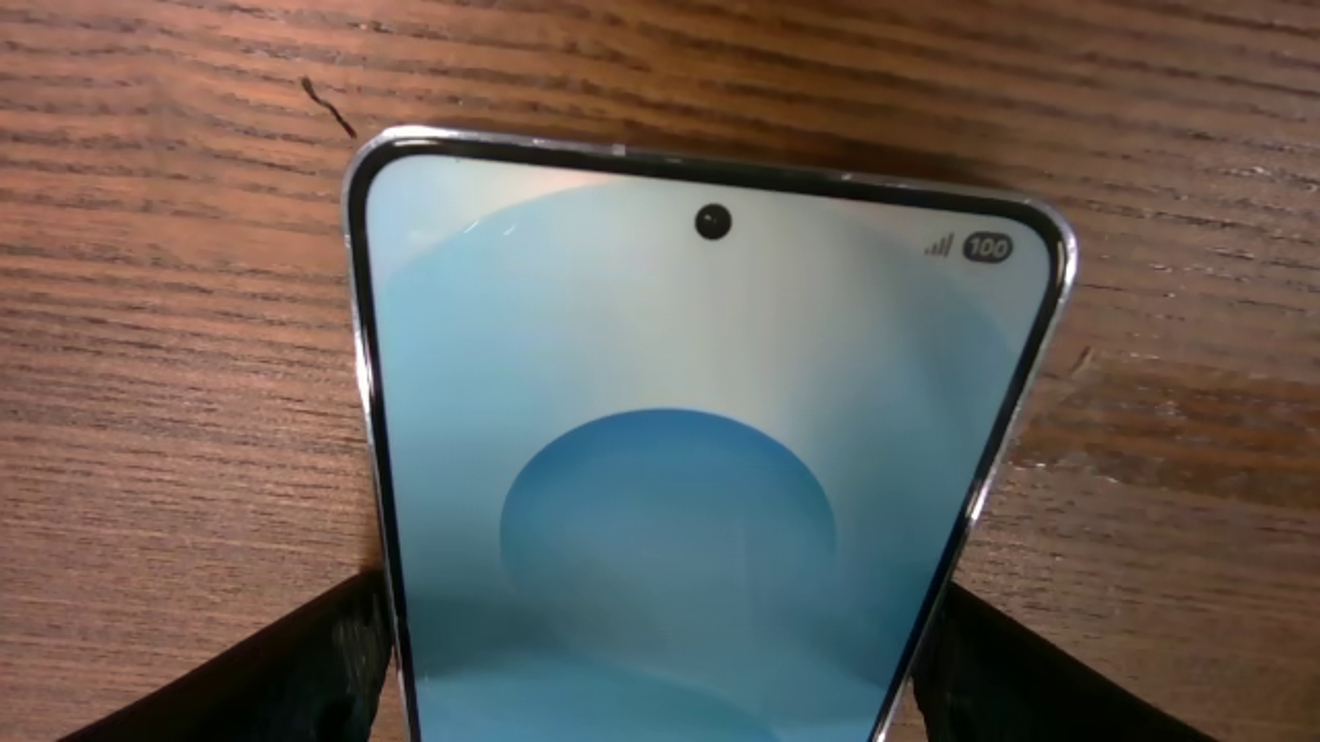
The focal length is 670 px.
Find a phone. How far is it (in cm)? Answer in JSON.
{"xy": [698, 351], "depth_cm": 7.0}
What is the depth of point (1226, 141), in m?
0.068
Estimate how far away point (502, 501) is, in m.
0.079
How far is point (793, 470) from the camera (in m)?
0.076
